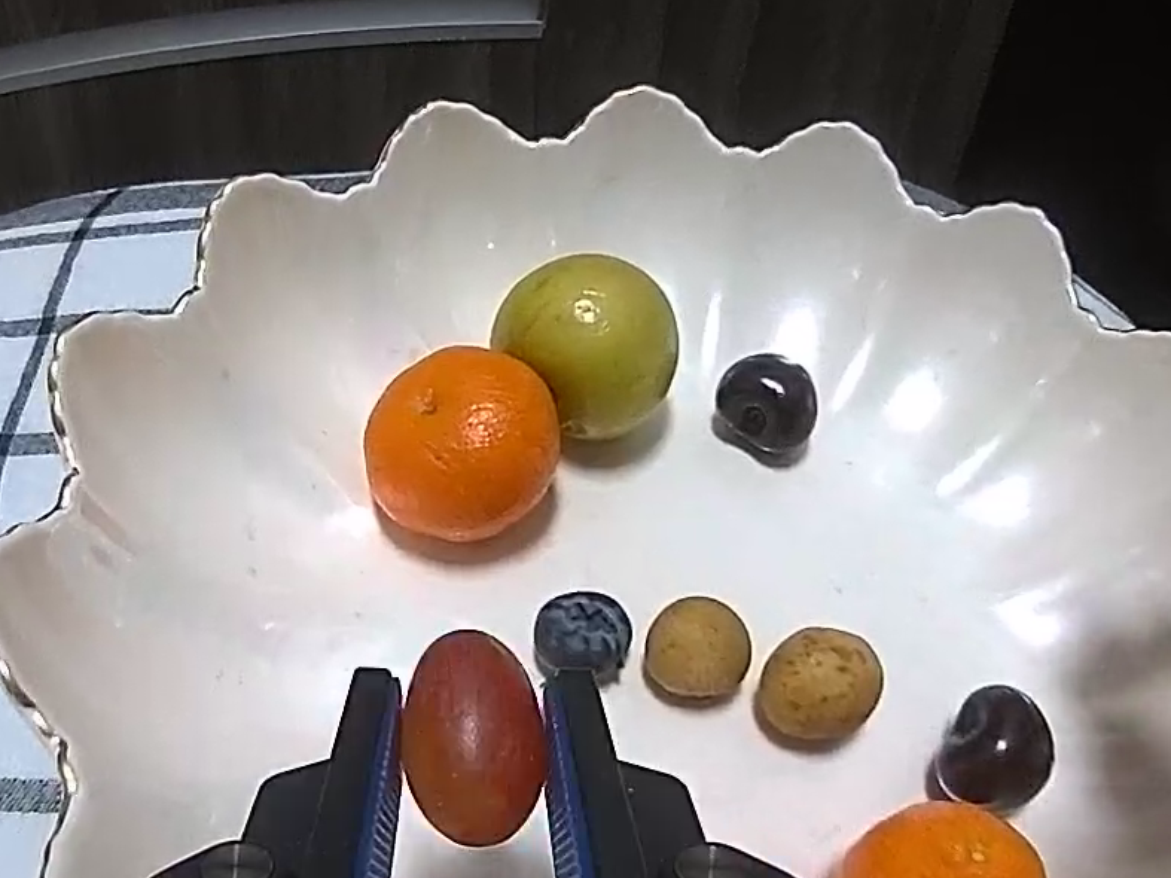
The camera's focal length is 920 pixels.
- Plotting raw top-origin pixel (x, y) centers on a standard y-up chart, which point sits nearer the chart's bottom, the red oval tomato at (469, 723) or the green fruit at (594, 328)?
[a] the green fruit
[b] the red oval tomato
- a
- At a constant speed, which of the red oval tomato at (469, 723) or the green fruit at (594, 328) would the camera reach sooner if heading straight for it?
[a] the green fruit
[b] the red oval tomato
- b
